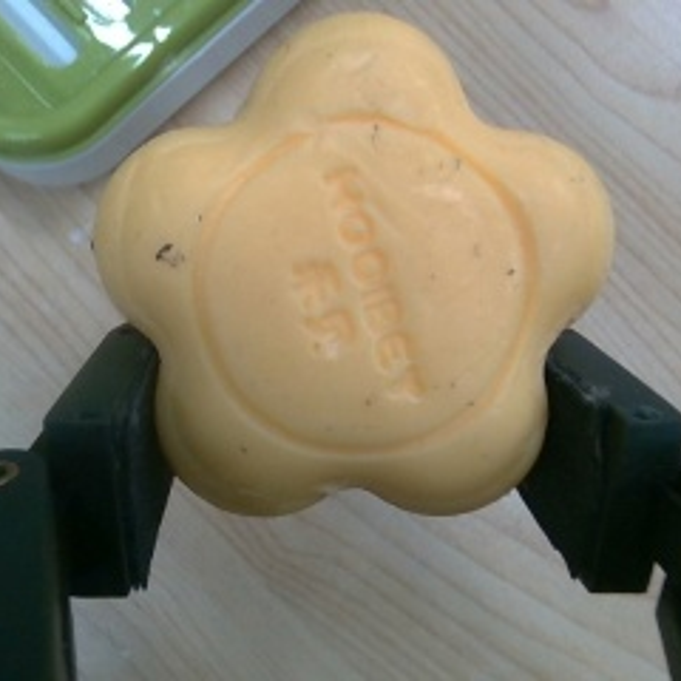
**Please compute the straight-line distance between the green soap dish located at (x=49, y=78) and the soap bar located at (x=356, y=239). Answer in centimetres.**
11.3 cm

